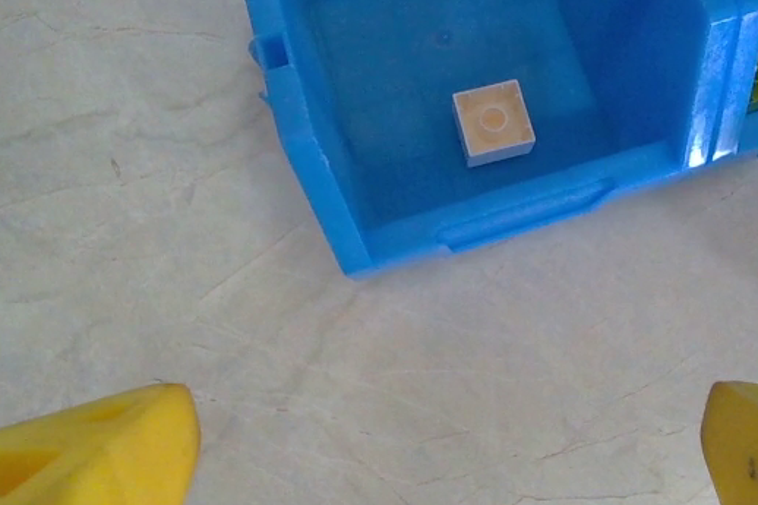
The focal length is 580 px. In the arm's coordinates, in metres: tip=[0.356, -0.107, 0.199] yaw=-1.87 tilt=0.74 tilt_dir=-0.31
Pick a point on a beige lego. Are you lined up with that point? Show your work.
Beige lego: pixel (496, 131)
Going straight down, the gripper lands at: (441, 385)
Offset right in the image: about 0.026 m
Offset up in the image: about 0.113 m
Image right, in the arm's axes = (cos(yaw), sin(yaw)) = (cos(-1.87), sin(-1.87)) = (-0.295, -0.956)
Image up, in the arm's axes = (-sin(yaw), cos(yaw)) = (0.956, -0.295)
Move = offset right * image right + offset up * image up = 0.026 * (-0.295, -0.956) + 0.113 * (0.956, -0.295) = (0.100, -0.058) m
Goal = tip + move = (0.356, -0.107) + (0.100, -0.058) = (0.456, -0.165) m
Distance to move = sqrt(0.100^2 + (-0.058)^2) = 0.116 m
Lined up (within 0.02 m)? 0.116 >= 0.02, so no
